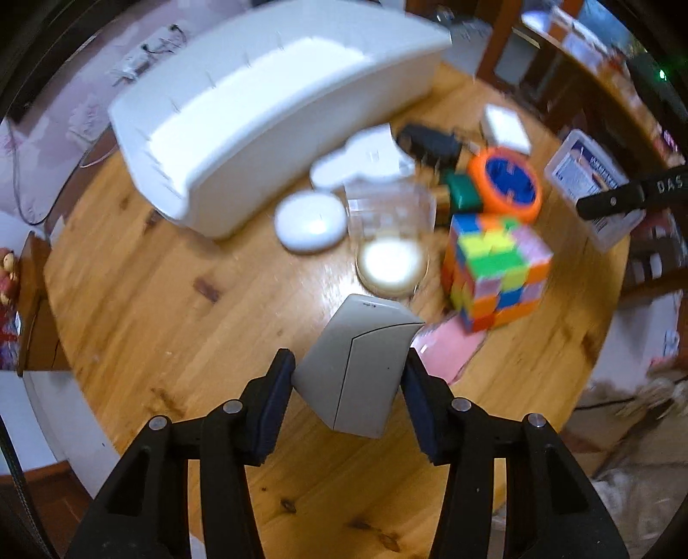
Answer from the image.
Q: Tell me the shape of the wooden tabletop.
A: The tabletop is rounded.
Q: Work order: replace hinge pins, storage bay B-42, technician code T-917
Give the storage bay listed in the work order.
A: The storage bay is B-42.
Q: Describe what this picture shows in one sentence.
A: A black two-fingered gripper holds a pale grey angular object above a wooden table with a white bin and an assortment of small items on it.
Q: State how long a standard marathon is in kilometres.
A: A standard marathon is 42.195 kilometres long.
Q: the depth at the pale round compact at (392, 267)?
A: roughly 180 mm
